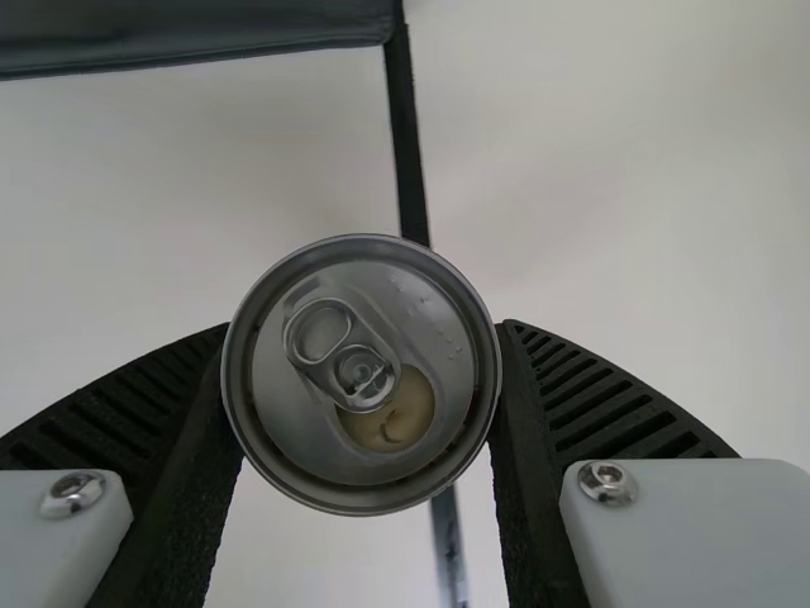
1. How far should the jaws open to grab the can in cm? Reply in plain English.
The true width of the can is 5 cm.
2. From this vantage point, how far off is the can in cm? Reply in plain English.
Looking through the camera, the can is about 9 cm away.
